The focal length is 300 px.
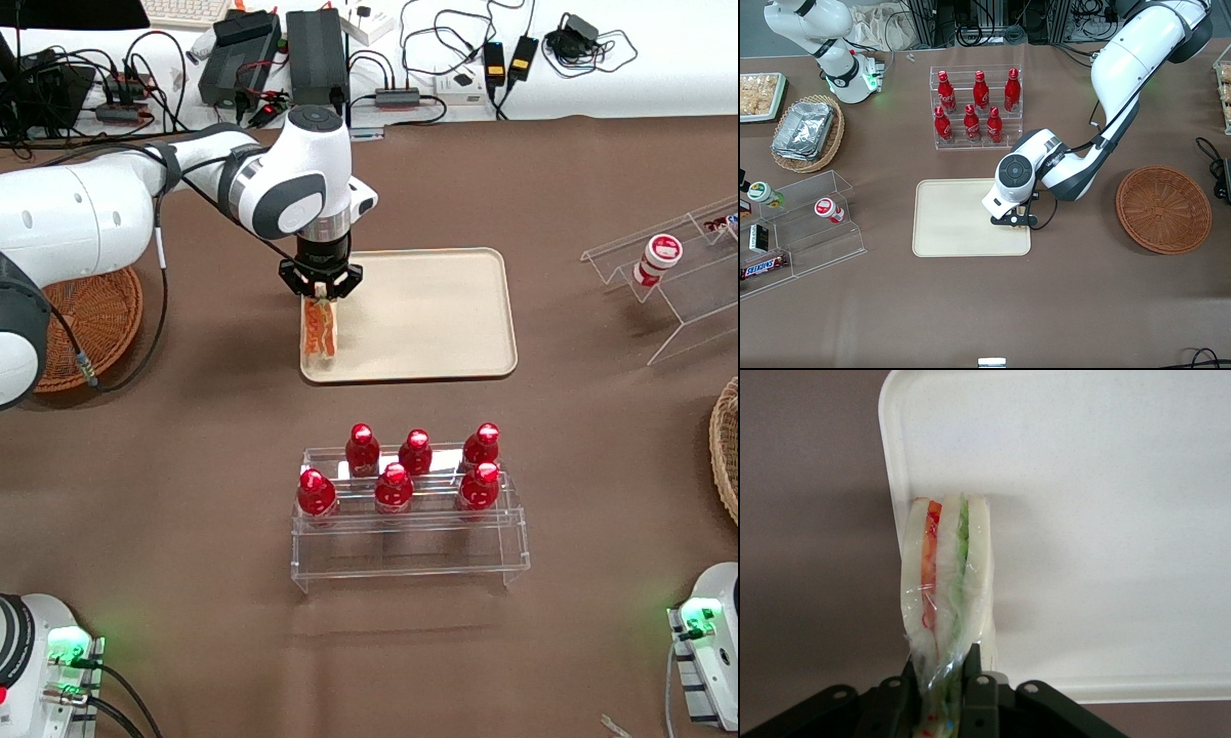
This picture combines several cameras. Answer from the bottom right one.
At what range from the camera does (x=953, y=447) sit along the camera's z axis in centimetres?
20.3

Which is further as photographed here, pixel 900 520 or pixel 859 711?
pixel 900 520

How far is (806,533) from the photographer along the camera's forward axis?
0.750 feet

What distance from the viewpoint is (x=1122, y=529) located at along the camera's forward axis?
0.721 feet

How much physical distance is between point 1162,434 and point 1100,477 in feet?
0.15

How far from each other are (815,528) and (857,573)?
46mm

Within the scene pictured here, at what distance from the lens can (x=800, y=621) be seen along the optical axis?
255 mm

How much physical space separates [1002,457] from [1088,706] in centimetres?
23.3

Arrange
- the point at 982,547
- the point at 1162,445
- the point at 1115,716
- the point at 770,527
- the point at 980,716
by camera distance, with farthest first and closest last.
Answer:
1. the point at 1115,716
2. the point at 770,527
3. the point at 1162,445
4. the point at 982,547
5. the point at 980,716

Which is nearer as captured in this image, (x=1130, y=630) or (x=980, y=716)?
(x=980, y=716)

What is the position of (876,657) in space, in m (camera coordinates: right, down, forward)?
(-0.100, 0.089, 0.265)

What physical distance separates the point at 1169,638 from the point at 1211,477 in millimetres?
131

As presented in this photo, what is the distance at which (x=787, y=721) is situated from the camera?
9.2 centimetres

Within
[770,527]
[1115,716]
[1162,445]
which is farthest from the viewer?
[1115,716]

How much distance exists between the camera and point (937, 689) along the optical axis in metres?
0.12

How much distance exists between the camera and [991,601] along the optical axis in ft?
0.61

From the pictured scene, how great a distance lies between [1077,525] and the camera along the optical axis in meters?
0.22

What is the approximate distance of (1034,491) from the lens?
213 millimetres

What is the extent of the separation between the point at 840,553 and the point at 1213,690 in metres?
0.34

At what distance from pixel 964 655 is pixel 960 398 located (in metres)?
0.16

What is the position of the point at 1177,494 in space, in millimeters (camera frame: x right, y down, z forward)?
(135, -45, 211)

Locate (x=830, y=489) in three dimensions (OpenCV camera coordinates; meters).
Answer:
(-0.116, -0.051, 0.218)
